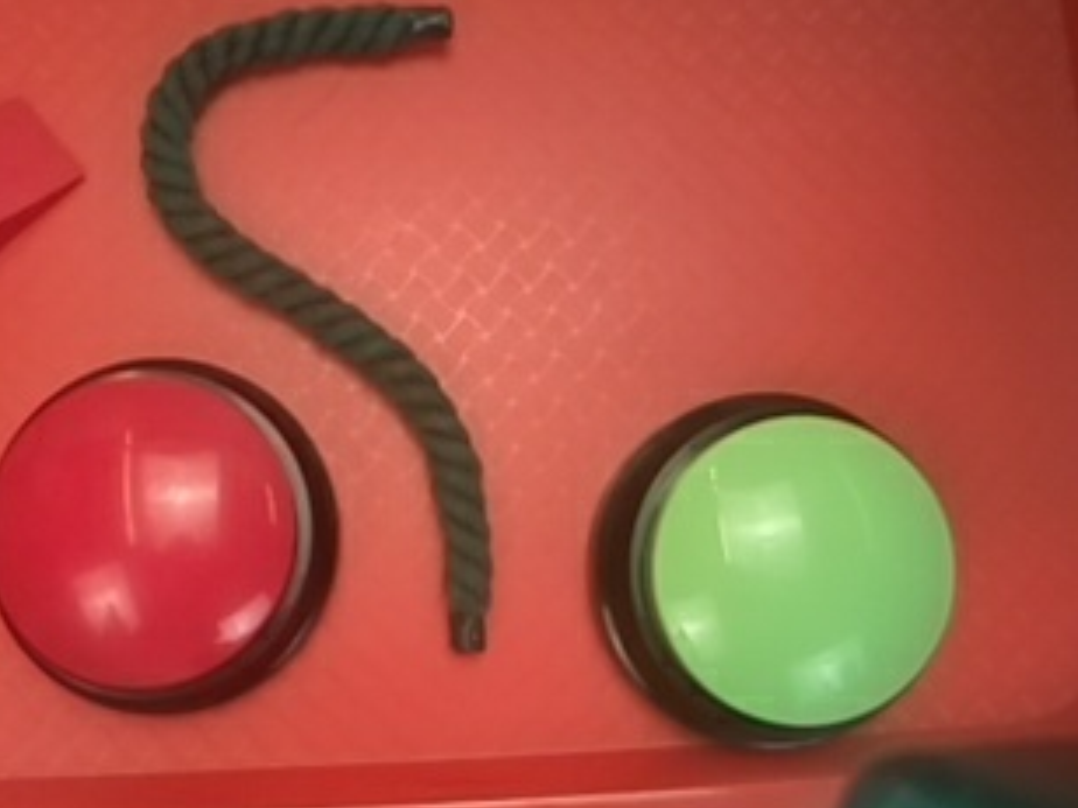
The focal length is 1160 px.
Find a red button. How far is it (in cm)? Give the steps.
Location: (148, 536)
Opposite edges: (159, 365), (159, 711)
Span in the image = 711 − 365 = 346 px
Physical span ≈ 8.3 cm
Distance from the camera = focal length × physical span ÷ span in the image = 1160 × 8.3 ÷ 346 = 27.8 cm
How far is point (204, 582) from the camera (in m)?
0.267
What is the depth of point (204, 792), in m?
0.284
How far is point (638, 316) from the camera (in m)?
0.301
